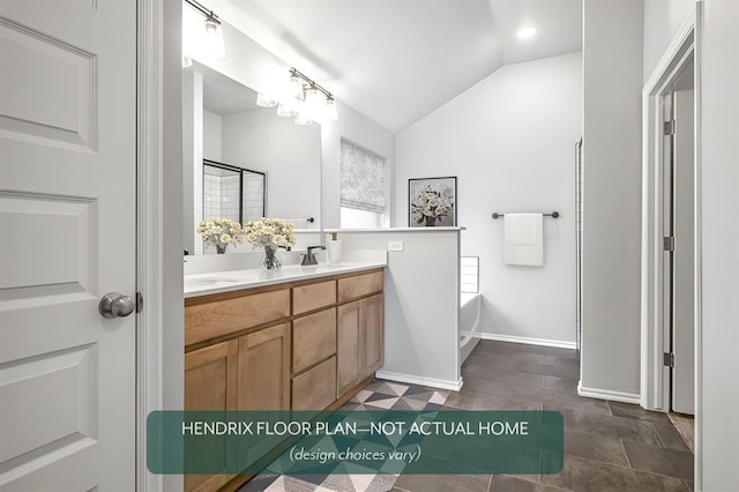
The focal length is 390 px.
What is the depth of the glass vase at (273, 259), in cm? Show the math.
Endpoints: (271, 244), (271, 270)
Physical span ~ 15.0 cm
Span in the image = 270 - 244 = 26 px
Depth = focal length * physical span / span in the image = 390 * 15.0 / 26 = 225.0 cm
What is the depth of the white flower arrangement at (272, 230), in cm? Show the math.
Endpoints: (243, 232), (293, 231)
Physical span ~ 29.8 cm
Span in the image = sqrt((293 - 243)**2 + (232 - 231)**2) = 50 px
Depth = focal length * physical span / span in the image = 390 * 29.8 / 50 = 232.4 cm
